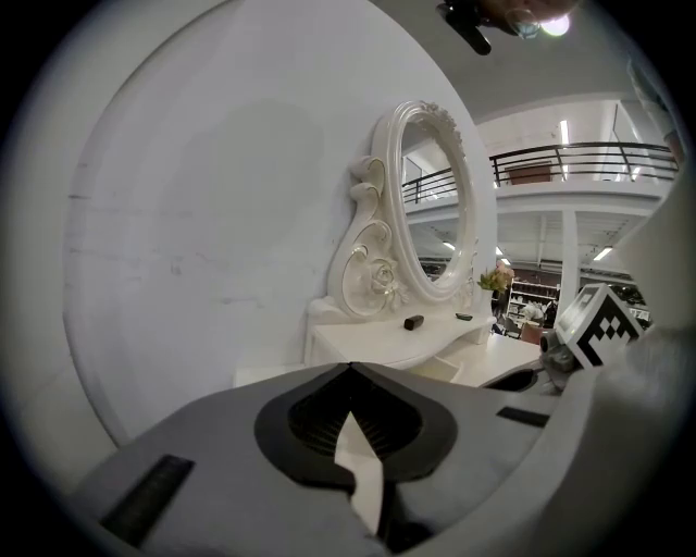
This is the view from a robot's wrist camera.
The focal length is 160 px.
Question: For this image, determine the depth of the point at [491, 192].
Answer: The point at [491, 192] sits about 31.7 in away.

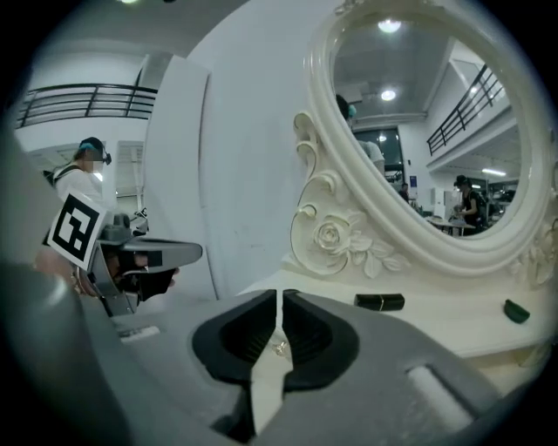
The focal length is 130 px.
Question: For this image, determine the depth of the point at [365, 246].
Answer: The point at [365, 246] sits about 7.5 in away.

